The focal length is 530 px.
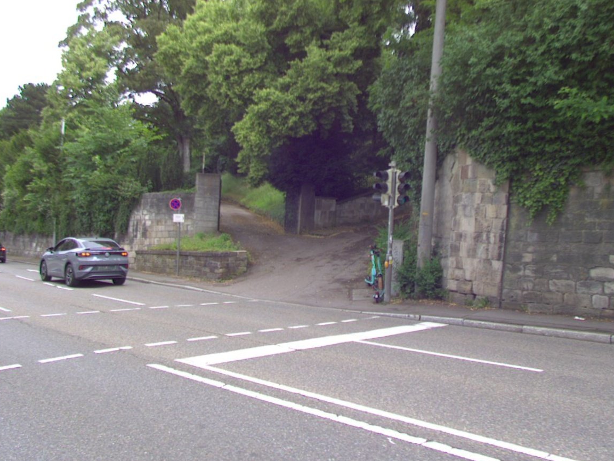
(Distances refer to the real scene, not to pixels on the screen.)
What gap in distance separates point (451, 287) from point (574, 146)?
408cm

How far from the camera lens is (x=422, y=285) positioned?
13.0 metres

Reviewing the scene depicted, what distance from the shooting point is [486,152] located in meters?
11.7

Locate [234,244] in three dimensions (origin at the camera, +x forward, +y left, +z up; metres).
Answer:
(22.64, 3.11, -0.55)

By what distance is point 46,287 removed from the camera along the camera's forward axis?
56.7ft

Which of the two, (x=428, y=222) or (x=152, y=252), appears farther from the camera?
(x=152, y=252)

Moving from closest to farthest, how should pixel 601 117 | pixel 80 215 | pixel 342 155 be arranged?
pixel 601 117, pixel 342 155, pixel 80 215

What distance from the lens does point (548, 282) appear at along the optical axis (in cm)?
1079

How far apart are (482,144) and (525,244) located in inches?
91.4

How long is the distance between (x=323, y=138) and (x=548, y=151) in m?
16.4

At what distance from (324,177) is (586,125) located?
1462 centimetres

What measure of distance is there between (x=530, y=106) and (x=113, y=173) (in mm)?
21275

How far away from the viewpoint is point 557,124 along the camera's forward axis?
1055cm

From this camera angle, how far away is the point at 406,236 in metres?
16.9

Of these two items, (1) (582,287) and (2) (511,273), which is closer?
(1) (582,287)

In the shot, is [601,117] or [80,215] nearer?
[601,117]

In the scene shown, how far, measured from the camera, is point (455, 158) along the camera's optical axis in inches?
499

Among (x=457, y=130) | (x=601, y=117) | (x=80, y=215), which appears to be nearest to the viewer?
(x=601, y=117)

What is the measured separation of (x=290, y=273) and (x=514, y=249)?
850cm

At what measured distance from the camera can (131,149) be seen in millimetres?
26411

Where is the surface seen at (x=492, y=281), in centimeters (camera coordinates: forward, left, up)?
(1153, -403, -108)

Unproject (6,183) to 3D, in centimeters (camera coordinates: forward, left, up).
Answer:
(4732, 2679, 409)

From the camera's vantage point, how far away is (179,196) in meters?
23.3
